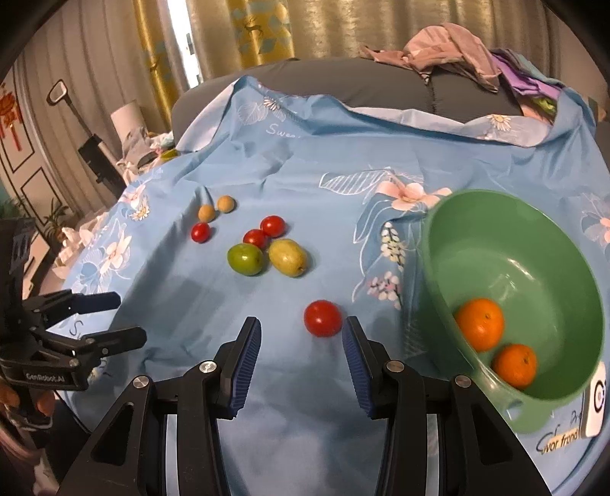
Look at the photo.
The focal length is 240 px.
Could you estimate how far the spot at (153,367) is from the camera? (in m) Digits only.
0.16
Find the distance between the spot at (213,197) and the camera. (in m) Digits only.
0.35
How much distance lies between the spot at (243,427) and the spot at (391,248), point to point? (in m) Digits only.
0.20
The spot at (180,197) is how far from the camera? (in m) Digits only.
0.35
